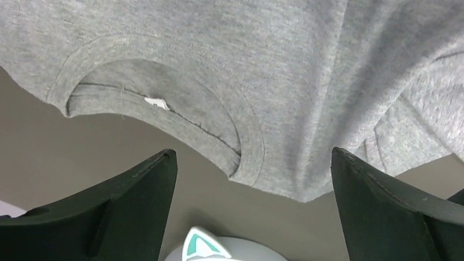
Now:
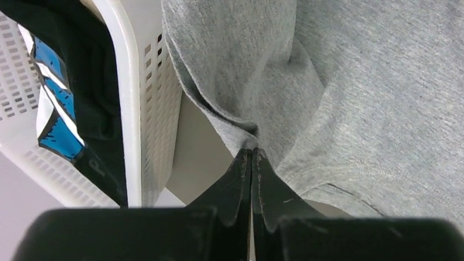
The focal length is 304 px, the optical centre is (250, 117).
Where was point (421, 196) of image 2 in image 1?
[160, 51]
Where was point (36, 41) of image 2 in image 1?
out of view
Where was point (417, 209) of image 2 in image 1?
[173, 73]
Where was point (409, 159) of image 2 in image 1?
[126, 7]
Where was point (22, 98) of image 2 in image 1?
out of view
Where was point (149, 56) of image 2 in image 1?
out of view
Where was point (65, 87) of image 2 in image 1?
out of view
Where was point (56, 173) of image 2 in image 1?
out of view
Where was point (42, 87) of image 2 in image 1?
out of view
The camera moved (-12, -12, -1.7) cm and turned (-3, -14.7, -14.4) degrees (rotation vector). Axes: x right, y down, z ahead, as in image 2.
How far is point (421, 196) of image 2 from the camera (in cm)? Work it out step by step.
In image 1: (160, 51)
Lens distortion: small
Without the rotation = (160, 51) rotated by (3, 14.7, 14.4) degrees = (260, 26)
Parallax in y = 26 - 196 = -170 px
Pixels from centre = 26 - 117 = -91 px
Depth = (focal length × move down - pixels from centre × move ahead) / parallax = (304 × (-12) - (-91) × (-1.7)) / (-170) = (-3648 - 154.7) / (-170) = -3802.7 / (-170) = 22.4 cm
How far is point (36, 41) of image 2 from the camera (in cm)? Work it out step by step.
In image 1: out of view, so can't triangulate
Estimated depth ≈ 27.9 cm
